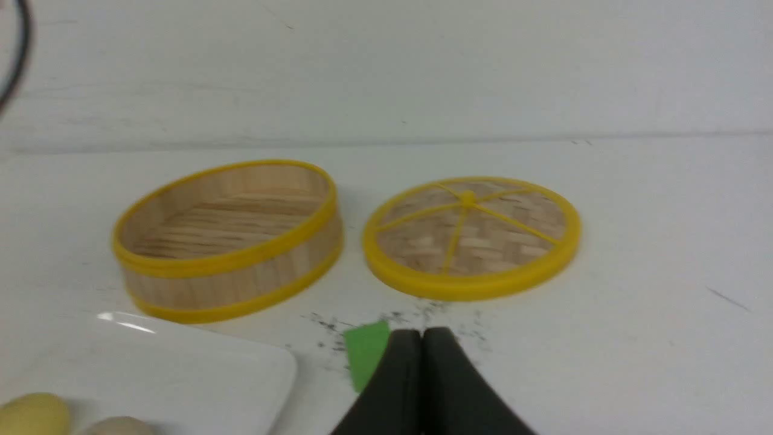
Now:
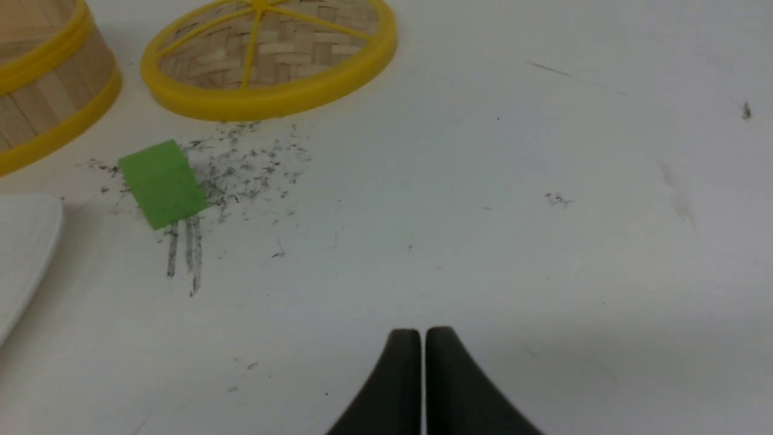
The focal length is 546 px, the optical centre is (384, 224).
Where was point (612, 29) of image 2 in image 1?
out of view
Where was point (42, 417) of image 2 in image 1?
out of view
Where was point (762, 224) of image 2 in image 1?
out of view
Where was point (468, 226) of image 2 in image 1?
out of view
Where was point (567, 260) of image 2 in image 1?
out of view
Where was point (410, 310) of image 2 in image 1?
out of view
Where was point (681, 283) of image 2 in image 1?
out of view
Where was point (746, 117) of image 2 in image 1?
out of view
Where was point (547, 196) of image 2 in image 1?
out of view
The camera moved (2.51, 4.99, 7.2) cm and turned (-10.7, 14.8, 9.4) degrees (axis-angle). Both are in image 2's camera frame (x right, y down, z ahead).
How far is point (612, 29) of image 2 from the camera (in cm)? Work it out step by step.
Match in image 1: out of view, so can't triangulate
Depth ~ 40.0 cm
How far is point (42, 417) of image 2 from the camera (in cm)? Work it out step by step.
Match in image 1: out of view, so can't triangulate
Depth ~ 22.4 cm
